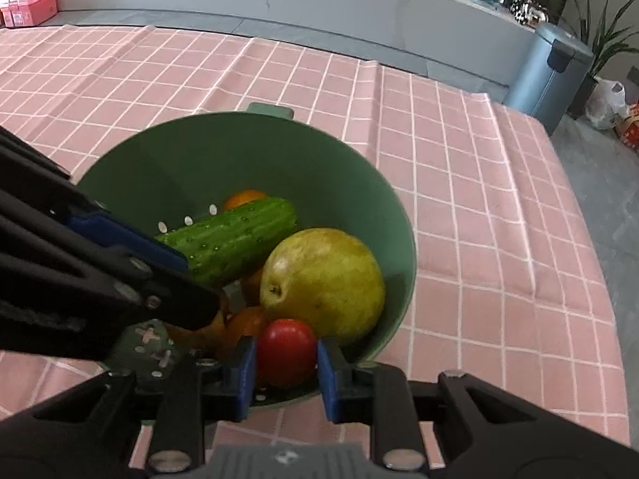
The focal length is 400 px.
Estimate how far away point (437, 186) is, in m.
0.368
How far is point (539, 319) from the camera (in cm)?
28.5
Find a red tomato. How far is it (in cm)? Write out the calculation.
Position in the image: (287, 348)
Opposite edges: (286, 319), (286, 387)
Apparent size = 387 - 319 = 68 px
Physical size ≈ 2.7 cm
Depth = focal length × physical size / apparent size = 400 × 2.7 / 68 = 15.9 cm
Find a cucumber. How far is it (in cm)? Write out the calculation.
Position in the image: (224, 247)
Opposite edges: (221, 213), (244, 275)
Apparent size = √((244 - 221)² + (275 - 213)²) = 66 px
Physical size ≈ 3.6 cm
Depth = focal length × physical size / apparent size = 400 × 3.6 / 66 = 21.8 cm
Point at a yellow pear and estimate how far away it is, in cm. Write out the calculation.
Position in the image: (322, 278)
Opposite edges: (266, 261), (384, 303)
Apparent size = √((384 - 266)² + (303 - 261)²) = 125 px
Physical size ≈ 6.1 cm
Depth = focal length × physical size / apparent size = 400 × 6.1 / 125 = 19.5 cm
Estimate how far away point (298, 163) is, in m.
0.276
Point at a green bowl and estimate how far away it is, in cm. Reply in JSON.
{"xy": [177, 168], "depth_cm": 27.2}
